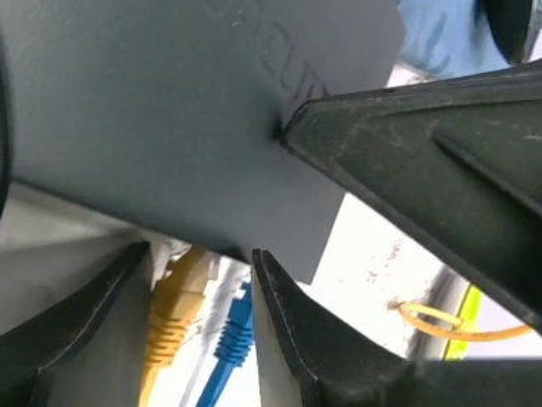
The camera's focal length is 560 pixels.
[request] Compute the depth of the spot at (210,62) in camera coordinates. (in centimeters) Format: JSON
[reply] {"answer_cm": 11.2}
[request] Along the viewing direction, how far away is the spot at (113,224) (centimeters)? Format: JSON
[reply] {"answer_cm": 13.7}
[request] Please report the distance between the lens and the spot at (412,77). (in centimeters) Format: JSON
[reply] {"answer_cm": 31.1}
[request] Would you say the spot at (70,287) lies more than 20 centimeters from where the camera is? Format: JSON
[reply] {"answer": false}
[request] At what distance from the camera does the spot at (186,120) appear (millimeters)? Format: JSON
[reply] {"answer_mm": 111}
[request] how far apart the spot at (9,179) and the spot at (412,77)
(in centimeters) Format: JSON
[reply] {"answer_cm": 26.7}
